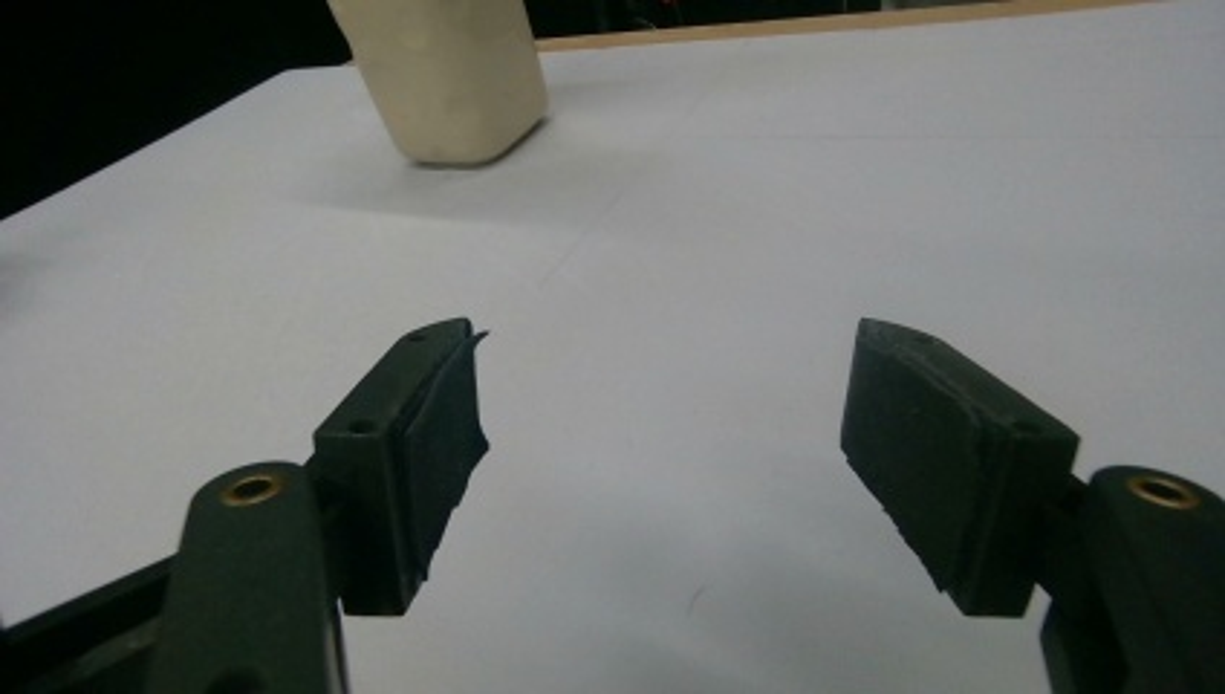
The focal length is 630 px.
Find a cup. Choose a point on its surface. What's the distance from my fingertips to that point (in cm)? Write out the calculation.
Where the fingertips would meet: at (661, 383), depth: about 11.2 cm
Cup: at (440, 73), depth: about 32.2 cm
Forward = object depth - fingertip depth = 32.2 - 11.2 = 21.0 cm
Right of the fingertips: about -9.7 cm
Down from the fingertips: about -14.7 cm
Straight-line distance = sqrt(forward^2 + right^2 + down^2) = sqrt(21.0^2 + (-9.7)^2 + (-14.7)^2) = 27.4 cm
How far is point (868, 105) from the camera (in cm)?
31.7
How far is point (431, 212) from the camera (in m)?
0.34
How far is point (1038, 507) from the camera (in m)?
0.07
